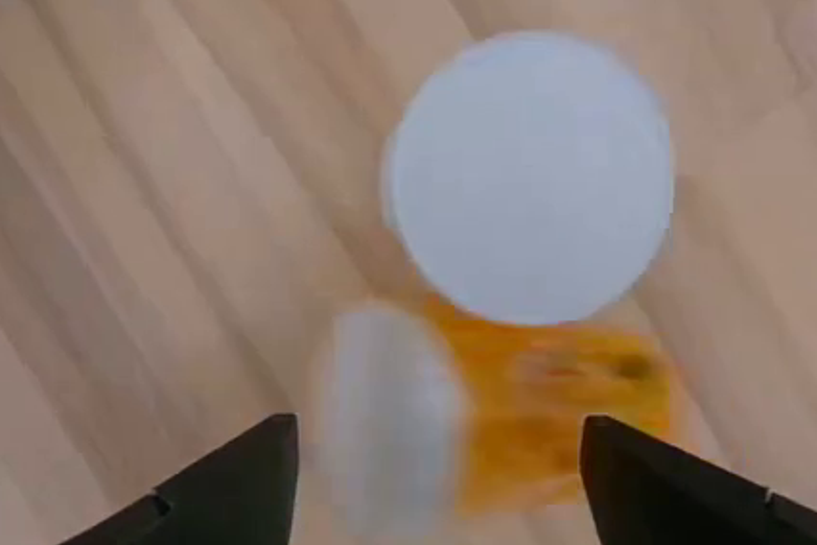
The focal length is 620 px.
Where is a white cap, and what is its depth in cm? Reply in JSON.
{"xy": [528, 152], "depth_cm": 9.6}
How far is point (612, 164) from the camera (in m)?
0.096
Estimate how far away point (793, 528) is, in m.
0.066
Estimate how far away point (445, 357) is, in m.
0.161
